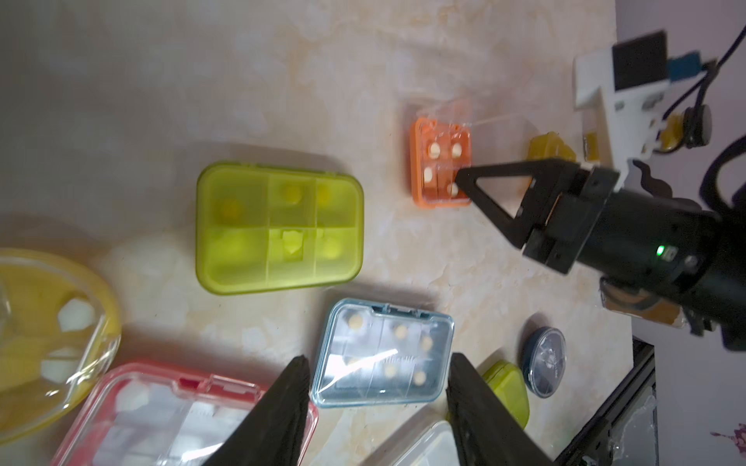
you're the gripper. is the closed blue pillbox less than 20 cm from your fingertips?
yes
